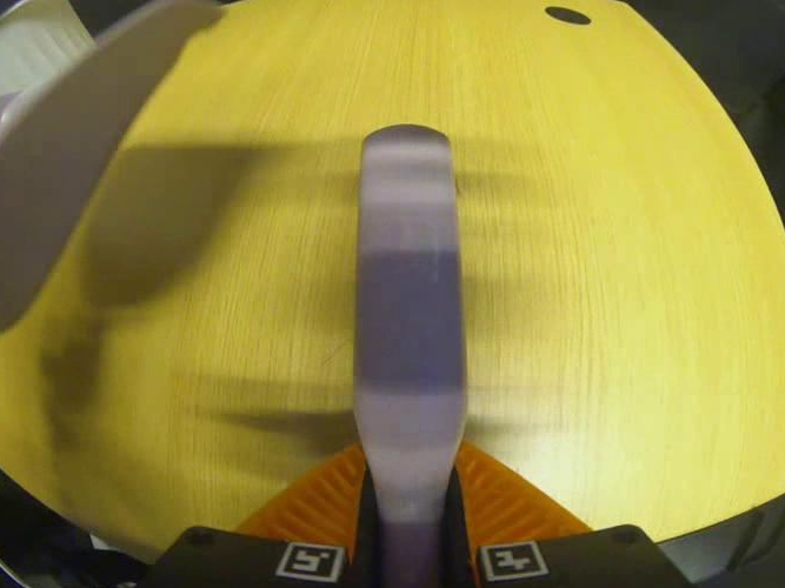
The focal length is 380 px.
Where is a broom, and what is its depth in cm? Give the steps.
Pixel: (411, 315)
Edge pixels: (356, 419), (463, 419)
Size in the image = 463 - 356 = 107 px
Physical size: about 3.1 cm
Depth = focal length * physical size / size in the image = 380 * 3.1 / 107 = 11.0 cm
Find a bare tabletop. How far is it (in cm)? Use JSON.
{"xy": [647, 280], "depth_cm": 17.8}
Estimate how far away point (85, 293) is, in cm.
19.3
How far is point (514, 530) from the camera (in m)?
0.080
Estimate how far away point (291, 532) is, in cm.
8.0
